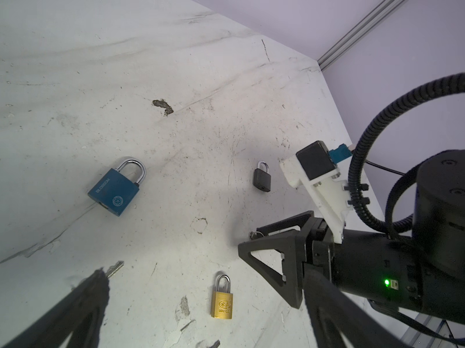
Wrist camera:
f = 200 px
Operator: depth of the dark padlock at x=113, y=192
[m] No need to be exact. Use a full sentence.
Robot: The camera is separated from the dark padlock at x=113, y=192 by 0.21 meters.
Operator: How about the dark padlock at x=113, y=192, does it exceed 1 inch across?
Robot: yes
